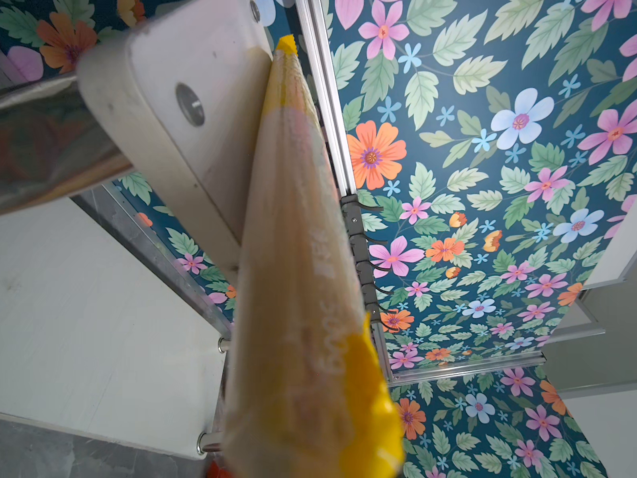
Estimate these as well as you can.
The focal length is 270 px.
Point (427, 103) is 46.6 centimetres above the table.
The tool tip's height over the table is 30.6 centimetres.
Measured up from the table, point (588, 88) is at 70.0 centimetres.
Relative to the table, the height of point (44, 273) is 0.0 centimetres.
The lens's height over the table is 33.0 centimetres.
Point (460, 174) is 52.6 centimetres above the table.
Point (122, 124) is 27.6 centimetres above the table.
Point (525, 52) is 59.9 centimetres above the table.
